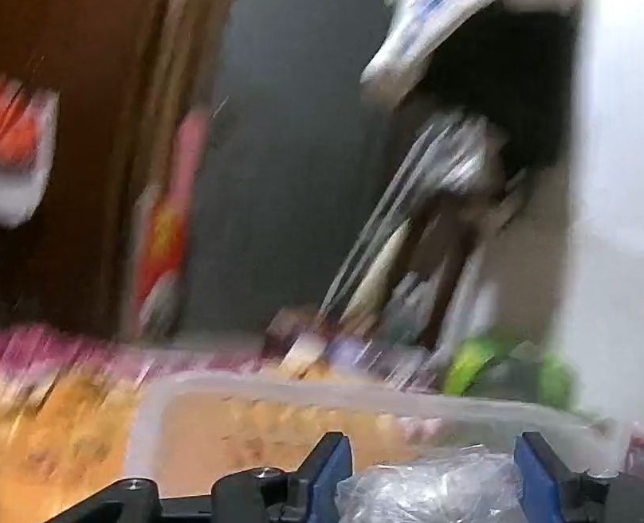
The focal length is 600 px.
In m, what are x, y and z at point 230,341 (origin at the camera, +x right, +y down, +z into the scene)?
(-0.432, 0.364, 2.745)

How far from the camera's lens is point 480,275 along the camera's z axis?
157.0cm

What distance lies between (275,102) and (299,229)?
59.3cm

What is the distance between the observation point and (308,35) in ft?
8.31

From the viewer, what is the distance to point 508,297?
4.689 feet

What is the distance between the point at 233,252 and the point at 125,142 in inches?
28.44

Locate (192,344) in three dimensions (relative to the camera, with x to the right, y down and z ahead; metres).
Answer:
(-0.607, 0.372, 2.697)

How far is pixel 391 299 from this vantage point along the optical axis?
1717mm

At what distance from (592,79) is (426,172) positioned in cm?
67.3

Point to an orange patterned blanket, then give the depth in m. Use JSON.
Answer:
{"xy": [25, 432], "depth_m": 0.873}

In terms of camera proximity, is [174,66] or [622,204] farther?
[174,66]

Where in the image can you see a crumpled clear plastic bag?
[424,514]

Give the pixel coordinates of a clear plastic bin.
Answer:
[209,408]

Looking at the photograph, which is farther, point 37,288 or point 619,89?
point 37,288

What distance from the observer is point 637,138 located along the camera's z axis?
3.422ft

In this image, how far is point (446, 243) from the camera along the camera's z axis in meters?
1.67

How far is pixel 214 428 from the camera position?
13.68 inches

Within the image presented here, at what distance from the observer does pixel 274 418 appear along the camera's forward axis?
35.7 centimetres

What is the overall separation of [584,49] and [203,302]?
6.460 feet

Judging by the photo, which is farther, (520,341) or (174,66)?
(174,66)

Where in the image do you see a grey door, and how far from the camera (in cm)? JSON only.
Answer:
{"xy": [288, 106], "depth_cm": 260.0}
